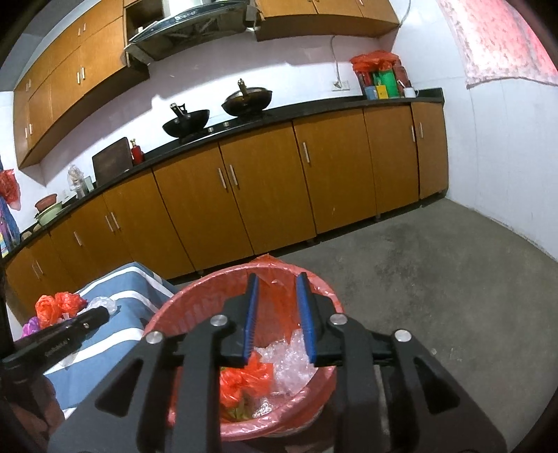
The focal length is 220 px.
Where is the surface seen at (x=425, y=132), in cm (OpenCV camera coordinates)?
(94.2, -60.6, 103.0)

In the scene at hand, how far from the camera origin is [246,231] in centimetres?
114.8

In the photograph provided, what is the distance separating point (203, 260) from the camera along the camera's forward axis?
3.866 ft

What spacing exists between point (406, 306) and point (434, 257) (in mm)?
353

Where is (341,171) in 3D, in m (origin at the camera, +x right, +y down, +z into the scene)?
(0.341, -0.300, 1.085)

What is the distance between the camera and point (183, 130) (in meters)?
1.071

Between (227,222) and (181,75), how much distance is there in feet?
3.951

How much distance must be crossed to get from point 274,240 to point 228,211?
307 millimetres

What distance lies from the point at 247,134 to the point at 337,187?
1.816 feet

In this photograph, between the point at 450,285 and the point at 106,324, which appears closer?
the point at 106,324

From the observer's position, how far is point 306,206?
3.743ft

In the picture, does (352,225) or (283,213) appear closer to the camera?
(283,213)

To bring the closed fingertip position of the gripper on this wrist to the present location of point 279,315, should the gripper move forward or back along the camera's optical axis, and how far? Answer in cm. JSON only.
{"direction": "forward", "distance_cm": 22.6}

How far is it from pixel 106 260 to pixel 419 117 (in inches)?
86.54

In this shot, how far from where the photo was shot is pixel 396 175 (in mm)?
1135

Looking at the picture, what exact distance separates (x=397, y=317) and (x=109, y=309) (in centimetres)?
85.9

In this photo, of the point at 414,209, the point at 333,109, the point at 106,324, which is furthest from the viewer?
the point at 414,209

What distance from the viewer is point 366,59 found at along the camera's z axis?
1.147 metres

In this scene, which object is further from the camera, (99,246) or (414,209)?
(414,209)

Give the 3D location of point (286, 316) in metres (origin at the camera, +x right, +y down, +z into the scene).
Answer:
(0.015, 0.153, 0.348)

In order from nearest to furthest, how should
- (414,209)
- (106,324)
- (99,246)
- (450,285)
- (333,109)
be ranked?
(106,324) → (450,285) → (333,109) → (99,246) → (414,209)

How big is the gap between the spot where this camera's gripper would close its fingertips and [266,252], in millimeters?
1134

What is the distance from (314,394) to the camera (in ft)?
0.449

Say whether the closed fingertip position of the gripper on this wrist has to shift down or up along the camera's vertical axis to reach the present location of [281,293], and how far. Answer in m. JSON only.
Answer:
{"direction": "down", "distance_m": 0.070}

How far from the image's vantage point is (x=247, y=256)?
1215 millimetres

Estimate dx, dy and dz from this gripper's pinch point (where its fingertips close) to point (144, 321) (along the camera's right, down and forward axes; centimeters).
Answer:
(-23.4, 12.9, 16.6)

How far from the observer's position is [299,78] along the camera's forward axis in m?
1.321
